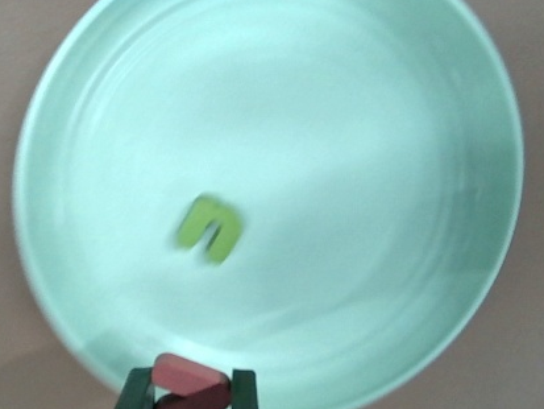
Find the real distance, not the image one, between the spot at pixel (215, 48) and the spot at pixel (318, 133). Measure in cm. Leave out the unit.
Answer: 5.5
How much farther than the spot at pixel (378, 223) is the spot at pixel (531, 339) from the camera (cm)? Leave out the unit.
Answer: 3.7
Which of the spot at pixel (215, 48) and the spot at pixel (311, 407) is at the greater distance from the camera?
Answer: spot at pixel (311, 407)
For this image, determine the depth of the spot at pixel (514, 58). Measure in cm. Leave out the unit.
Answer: 23.0
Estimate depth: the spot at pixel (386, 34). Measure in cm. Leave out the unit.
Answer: 20.5
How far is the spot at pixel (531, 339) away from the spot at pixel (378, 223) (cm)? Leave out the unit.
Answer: 11.1
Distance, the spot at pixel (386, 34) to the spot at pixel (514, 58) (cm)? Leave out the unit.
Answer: 6.5
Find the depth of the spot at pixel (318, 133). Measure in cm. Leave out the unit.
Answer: 21.6
